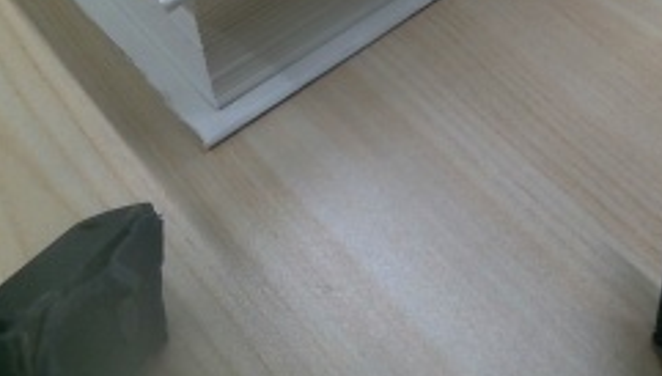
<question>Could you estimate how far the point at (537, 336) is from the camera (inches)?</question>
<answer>4.0 in</answer>
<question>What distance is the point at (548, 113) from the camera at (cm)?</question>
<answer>12.4 cm</answer>
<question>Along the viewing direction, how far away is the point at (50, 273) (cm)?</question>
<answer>7.1 cm</answer>
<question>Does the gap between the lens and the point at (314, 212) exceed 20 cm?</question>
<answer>No</answer>
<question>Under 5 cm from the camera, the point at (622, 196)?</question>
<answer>No</answer>
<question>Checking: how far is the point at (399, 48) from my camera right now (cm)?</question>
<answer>13.4 cm</answer>
